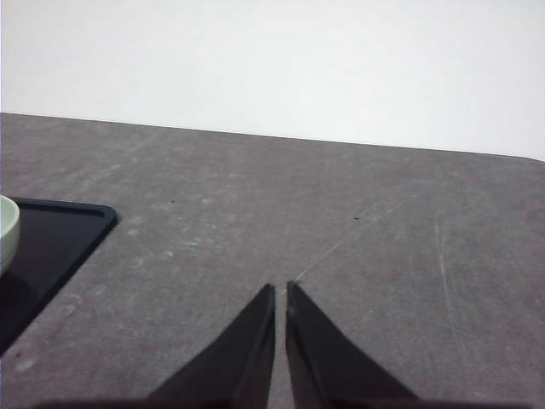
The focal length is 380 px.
<question>In three-dimensional space, how far apart are the green bowl seen at 7,231 and the tray seen at 60,231?</question>
<answer>Best guess: 11.2 centimetres.</answer>
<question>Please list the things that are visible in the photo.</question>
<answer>The photo shows a grey surface, a pale rounded object resembling a bowl, a flat black tray-like item, dark gripper fingers and a white background.</answer>
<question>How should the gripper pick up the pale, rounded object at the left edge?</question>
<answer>The camera should first be moved left to bring the whole object into view, after which its rim may be grasped gently.</answer>
<question>Are the camera and the green bowl seen at 7,231 less than 60 centimetres apart? Reply YES or NO.</question>
<answer>YES</answer>
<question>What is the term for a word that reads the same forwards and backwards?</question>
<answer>Such a word is called a palindrome.</answer>
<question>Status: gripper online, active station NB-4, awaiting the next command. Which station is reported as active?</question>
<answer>The active station is NB-4.</answer>
<question>I want to know how far the spot at pixel 268,224 is from the camera.</question>
<answer>About 44.1 centimetres from the camera.</answer>
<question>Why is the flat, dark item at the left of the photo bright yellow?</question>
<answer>It is not bright yellow; it is black.</answer>
